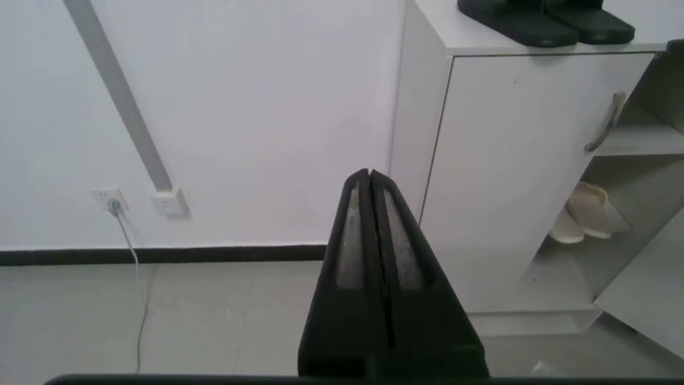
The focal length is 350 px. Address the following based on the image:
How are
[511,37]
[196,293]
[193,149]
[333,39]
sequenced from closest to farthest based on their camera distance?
1. [511,37]
2. [333,39]
3. [193,149]
4. [196,293]

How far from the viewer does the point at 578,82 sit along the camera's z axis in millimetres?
373

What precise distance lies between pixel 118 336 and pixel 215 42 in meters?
0.70

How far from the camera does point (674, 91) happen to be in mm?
539

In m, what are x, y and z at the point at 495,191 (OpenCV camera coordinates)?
(0.214, -0.005, 0.477)

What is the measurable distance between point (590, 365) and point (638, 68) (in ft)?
2.32

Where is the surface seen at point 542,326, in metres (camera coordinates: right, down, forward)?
(0.487, 0.314, 0.826)

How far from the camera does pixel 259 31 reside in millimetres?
557

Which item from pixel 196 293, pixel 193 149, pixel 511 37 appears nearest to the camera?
pixel 511 37

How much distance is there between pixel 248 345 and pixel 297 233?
0.924 ft

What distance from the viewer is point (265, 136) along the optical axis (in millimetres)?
685

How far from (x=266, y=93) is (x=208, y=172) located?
230 millimetres

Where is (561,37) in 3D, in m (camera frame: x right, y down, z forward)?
(0.215, -0.152, 0.332)

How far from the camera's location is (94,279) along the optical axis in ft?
2.95

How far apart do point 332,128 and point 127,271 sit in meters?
0.68

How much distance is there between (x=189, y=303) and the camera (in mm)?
857

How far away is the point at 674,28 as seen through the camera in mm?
377

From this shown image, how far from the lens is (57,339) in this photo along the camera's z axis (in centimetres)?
80.2

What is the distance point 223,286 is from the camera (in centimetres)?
88.7

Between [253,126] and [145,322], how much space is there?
0.55 meters

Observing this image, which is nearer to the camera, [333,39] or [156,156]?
[333,39]

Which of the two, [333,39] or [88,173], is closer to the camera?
[333,39]
